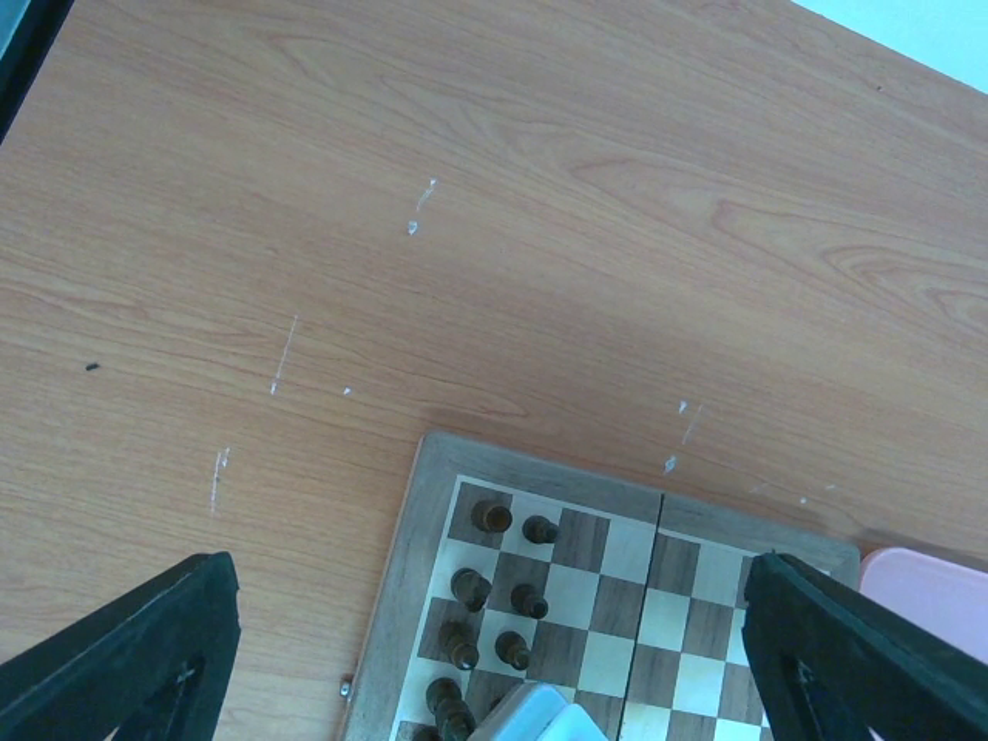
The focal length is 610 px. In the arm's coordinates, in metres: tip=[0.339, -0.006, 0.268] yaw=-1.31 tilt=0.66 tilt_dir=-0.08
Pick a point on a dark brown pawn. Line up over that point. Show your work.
Dark brown pawn: at (491, 517)
Where the gripper would land: (380, 514)
Error right in the picture ≈ 0.051 m
Error up in the picture ≈ 0.000 m
Picture right, in the arm's axes = (cos(yaw), sin(yaw)) = (cos(-1.31), sin(-1.31)) = (0.258, -0.966)
Picture up, in the arm's axes = (-sin(yaw), cos(yaw)) = (0.966, 0.258)
Move = error right × picture right + error up × picture up = 0.051 × (0.258, -0.966) + 0.000 × (0.966, 0.258) = (0.013, -0.049) m
New position = tip + move = (0.339, -0.006) + (0.013, -0.049) = (0.352, -0.055) m
Distance to move = √(0.013² + (-0.049)²) = 0.051 m
Already lined up (within 0.02 m)? 0.051 ≥ 0.02, so no
